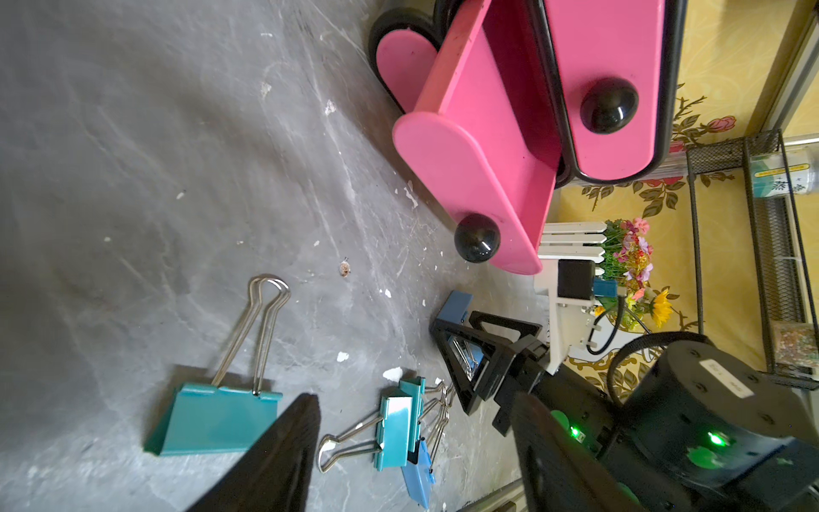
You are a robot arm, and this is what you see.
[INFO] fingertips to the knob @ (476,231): 112 millimeters
